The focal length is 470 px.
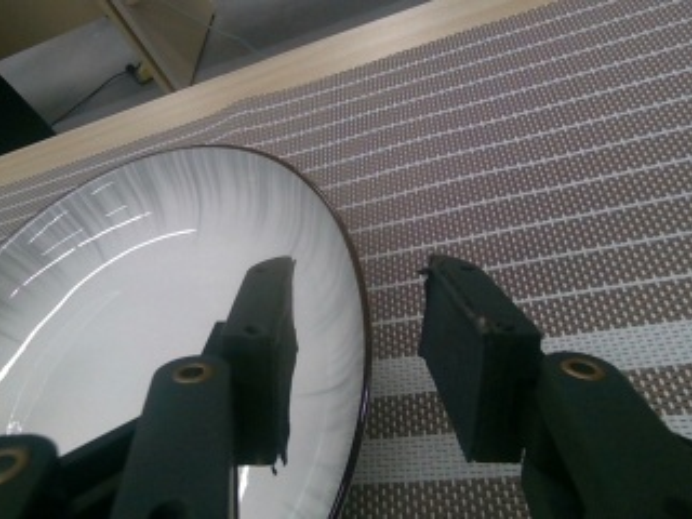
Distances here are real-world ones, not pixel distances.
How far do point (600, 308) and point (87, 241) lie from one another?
0.190 metres

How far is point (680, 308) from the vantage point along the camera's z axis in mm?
125

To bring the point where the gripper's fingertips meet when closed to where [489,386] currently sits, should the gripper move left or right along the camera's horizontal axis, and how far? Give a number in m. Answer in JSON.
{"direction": "right", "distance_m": 0.020}

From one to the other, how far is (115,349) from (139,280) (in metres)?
0.029

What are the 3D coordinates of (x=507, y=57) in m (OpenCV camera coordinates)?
(0.067, -0.084, 0.200)

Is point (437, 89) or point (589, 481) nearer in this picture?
point (589, 481)

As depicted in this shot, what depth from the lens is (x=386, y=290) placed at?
15.6 cm

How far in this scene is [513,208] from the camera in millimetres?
158

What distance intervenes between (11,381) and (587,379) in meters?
0.203

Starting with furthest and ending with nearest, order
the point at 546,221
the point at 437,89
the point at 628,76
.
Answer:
the point at 437,89
the point at 628,76
the point at 546,221

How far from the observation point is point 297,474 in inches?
5.17

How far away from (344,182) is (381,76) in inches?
2.57

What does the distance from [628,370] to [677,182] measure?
0.204ft

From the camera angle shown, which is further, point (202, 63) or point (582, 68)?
point (202, 63)

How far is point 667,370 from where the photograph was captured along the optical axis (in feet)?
0.388

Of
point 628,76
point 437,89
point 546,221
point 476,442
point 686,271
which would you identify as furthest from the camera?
point 437,89

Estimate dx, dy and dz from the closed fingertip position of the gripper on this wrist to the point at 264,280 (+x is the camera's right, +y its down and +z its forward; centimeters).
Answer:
(-1.7, -0.3, -2.3)

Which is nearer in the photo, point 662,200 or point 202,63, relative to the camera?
point 662,200

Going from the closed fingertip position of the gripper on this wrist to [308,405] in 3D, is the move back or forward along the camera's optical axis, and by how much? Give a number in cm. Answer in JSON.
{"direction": "forward", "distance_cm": 2.8}

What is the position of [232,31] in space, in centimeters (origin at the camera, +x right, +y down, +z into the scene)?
(-43.6, -87.2, 176.3)

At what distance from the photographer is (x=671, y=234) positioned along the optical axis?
136 mm

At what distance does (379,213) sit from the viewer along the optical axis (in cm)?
17.5

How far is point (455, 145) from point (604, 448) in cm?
14.4

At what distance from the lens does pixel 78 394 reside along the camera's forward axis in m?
0.172

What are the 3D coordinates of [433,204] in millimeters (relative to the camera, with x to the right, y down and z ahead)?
(31, -20, 169)

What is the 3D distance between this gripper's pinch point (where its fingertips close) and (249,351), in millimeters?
46

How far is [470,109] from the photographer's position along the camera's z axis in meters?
0.190
